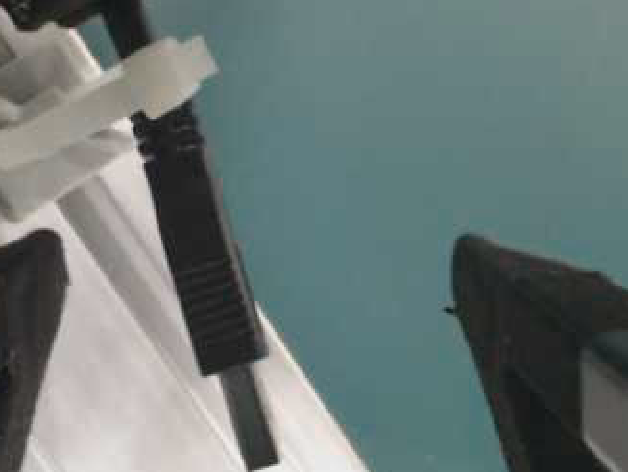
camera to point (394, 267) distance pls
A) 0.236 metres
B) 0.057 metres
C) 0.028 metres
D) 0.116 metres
A
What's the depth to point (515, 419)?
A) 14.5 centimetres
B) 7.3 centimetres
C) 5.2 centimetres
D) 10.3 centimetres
A
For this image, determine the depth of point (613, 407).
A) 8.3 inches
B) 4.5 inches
B
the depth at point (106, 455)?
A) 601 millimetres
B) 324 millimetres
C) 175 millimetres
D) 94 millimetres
C
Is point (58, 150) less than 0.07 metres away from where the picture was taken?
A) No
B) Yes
A
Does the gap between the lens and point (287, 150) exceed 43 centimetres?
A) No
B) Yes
A
